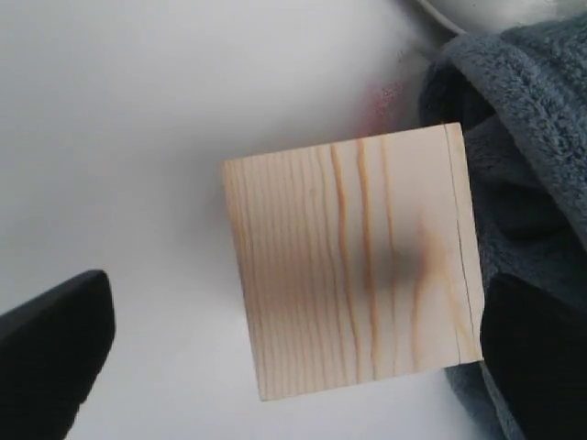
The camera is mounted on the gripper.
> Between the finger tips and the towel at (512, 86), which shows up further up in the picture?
The towel at (512, 86).
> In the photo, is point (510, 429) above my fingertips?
No.
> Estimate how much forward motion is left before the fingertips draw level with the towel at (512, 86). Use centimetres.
Approximately 5.0 centimetres.
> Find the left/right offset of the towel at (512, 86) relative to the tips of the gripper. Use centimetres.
7.0 centimetres to the right.
